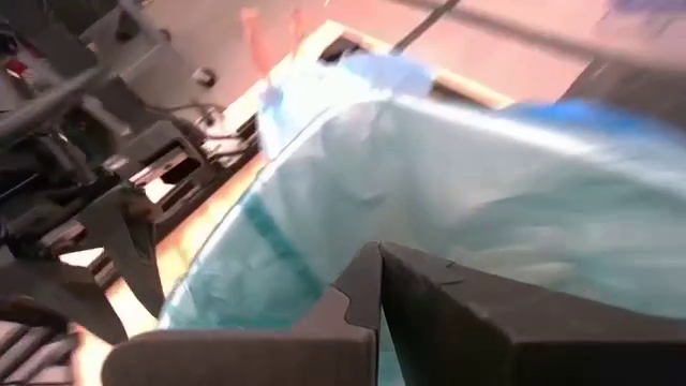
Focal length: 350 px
1. So how far away from us is point <267, 91> in this picture? Roughly is fine. Answer in a sentence.
Point <267, 91> sits 54 centimeters from the camera.
2. Would you say point <245, 227> is behind point <317, 313>, depth-wise, from the camera's view?
Yep.
3. How long would a straight line from point <389, 286> to point <317, 313> be? Roughly is fine. Answer in a sentence.
The segment joining point <389, 286> and point <317, 313> has a length of 3 centimeters.
4. camera to point <399, 256> distance pls
Roughly is fine. Answer in a sentence.
The estimated depth of point <399, 256> from the camera is 9 centimeters.
5. Find the real distance, not the image one, between point <245, 227> and point <399, 256>. Roughly is fine. Answer in a sentence.
The actual distance between point <245, 227> and point <399, 256> is close to 13 centimeters.
6. point <151, 138> or point <389, 286> nearer to camera
Answer in a sentence.
When point <151, 138> and point <389, 286> are compared by distance to the camera, the closer is point <389, 286>.
7. the depth at point <267, 186>? Roughly is fine. Answer in a sentence.
Point <267, 186> is at a depth of 20 centimeters.
